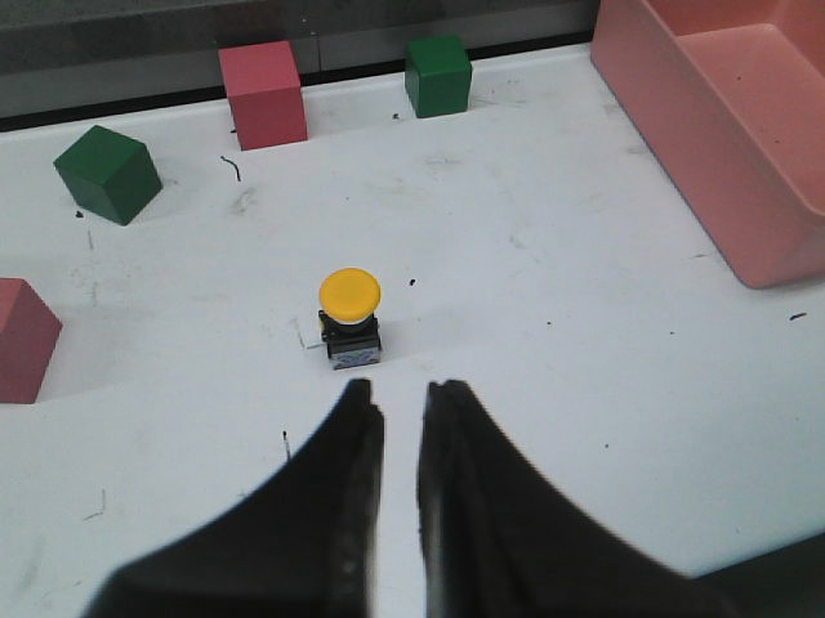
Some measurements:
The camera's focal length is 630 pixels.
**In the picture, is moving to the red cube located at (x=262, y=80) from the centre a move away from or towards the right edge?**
away from

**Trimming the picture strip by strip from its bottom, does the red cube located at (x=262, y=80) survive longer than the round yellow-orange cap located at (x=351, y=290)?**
yes

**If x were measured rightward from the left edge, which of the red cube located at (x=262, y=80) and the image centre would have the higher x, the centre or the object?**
the centre

